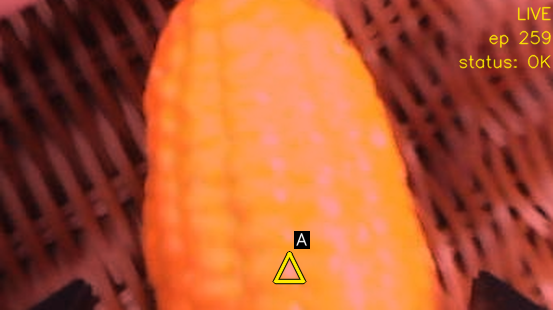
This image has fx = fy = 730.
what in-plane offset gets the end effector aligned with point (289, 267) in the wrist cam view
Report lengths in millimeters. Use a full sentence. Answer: Lining up the fingers on point (289, 267) means moving them 0 millimeters to the left and 15 millimeters up.
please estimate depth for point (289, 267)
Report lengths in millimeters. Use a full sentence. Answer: The depth of point (289, 267) is 104 millimeters.
